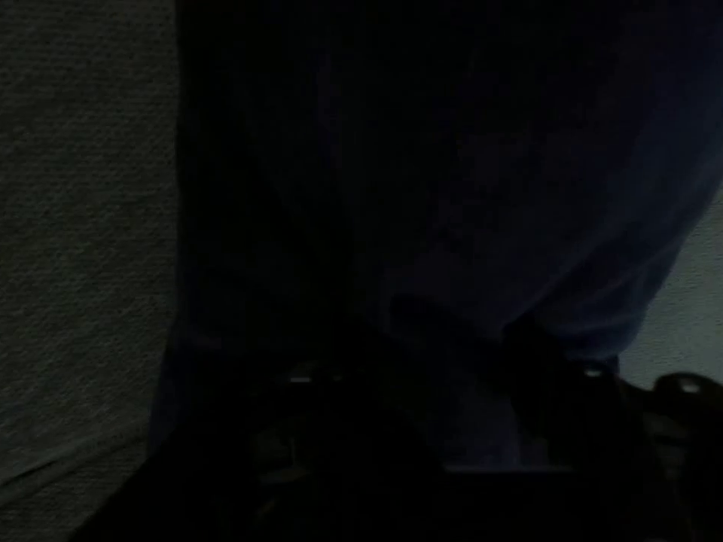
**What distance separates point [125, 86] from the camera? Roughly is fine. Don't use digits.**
two hundred six millimetres

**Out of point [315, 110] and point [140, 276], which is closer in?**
point [315, 110]

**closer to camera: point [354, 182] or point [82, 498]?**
point [354, 182]

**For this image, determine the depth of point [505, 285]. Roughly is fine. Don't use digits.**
one hundred forty-four millimetres

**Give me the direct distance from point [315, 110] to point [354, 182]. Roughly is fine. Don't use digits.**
nineteen millimetres

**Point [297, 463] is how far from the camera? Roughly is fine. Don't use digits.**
one hundred nineteen millimetres

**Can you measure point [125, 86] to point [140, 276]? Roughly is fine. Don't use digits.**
seventy-six millimetres

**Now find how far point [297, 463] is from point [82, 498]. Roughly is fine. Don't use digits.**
one hundred eighty-eight millimetres

